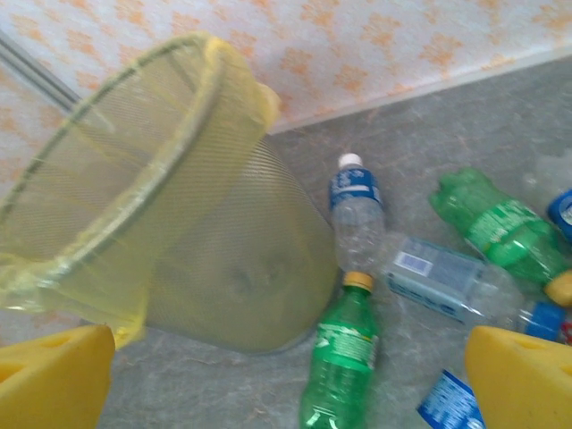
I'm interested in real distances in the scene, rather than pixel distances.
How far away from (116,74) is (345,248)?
1.023 feet

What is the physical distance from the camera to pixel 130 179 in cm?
41.5

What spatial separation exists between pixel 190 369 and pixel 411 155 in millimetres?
419

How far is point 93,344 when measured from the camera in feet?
0.28

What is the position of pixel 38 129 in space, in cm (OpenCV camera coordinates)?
(-51.0, -16.8, 70.3)

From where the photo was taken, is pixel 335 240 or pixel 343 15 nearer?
pixel 335 240

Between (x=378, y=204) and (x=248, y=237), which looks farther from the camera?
(x=378, y=204)

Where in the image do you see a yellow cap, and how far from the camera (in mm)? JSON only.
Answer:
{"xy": [358, 281], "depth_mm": 372}

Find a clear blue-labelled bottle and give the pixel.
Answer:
(357, 214)

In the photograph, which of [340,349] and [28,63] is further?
[28,63]

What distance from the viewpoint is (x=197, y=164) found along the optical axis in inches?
8.64

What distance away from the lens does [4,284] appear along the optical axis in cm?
22.2

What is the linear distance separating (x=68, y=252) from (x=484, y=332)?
0.21 meters

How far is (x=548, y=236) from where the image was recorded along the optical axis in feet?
0.99

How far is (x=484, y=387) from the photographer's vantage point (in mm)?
85

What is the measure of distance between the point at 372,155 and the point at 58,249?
0.41 metres

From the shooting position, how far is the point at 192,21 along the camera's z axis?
0.56 meters

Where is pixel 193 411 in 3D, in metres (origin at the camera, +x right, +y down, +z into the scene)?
(-0.120, 0.250, 0.434)

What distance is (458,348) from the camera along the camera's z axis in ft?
1.08
